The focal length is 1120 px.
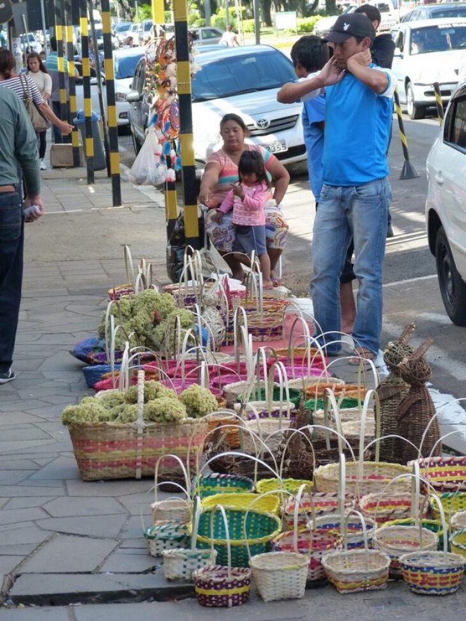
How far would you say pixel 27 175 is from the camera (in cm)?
686

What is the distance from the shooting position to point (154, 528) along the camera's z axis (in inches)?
170

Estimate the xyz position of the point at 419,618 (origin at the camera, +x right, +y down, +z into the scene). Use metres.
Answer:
(0.63, 1.04, 3.78)

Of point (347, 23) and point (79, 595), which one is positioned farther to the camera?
point (347, 23)

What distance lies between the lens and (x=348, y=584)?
156 inches

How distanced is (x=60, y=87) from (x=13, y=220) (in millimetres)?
18297

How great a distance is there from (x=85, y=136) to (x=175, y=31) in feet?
31.8

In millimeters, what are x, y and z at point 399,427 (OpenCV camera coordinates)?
(768, 543, 5164)

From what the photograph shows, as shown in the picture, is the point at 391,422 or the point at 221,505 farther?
the point at 391,422

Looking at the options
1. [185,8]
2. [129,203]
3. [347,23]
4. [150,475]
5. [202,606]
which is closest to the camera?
[202,606]

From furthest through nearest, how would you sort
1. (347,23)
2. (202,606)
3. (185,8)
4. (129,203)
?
1. (129,203)
2. (185,8)
3. (347,23)
4. (202,606)

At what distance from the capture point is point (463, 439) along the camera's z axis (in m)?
5.74

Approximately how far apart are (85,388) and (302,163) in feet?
34.5

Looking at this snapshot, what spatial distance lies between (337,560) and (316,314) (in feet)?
10.7

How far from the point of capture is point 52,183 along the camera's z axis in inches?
731

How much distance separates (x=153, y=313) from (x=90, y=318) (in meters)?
1.87

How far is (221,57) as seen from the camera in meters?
17.1

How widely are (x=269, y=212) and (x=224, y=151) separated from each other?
646 millimetres

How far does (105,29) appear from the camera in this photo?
15.0 m

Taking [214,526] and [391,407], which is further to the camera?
[391,407]

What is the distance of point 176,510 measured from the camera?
4.47m

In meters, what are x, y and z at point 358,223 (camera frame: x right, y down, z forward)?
(0.77, -0.54, 6.84)

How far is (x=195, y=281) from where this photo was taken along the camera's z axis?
7.44 metres
